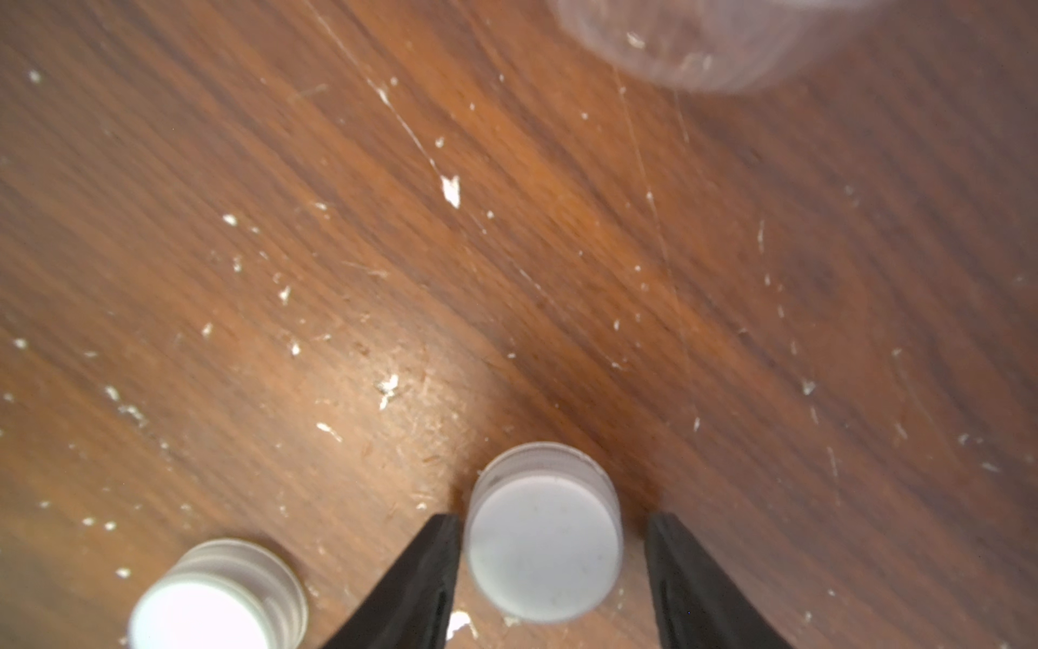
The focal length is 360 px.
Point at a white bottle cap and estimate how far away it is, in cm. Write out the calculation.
Pixel: (542, 525)
Endpoints: (465, 532), (621, 532)
Span in pixels = 621 − 465 = 156 px
Real span ≈ 3.7 cm
Depth = focal length × real span / span in pixels = 360 × 3.7 / 156 = 8.5 cm
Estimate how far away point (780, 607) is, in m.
0.105
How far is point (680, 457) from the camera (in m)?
0.099
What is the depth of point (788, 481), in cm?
10.0
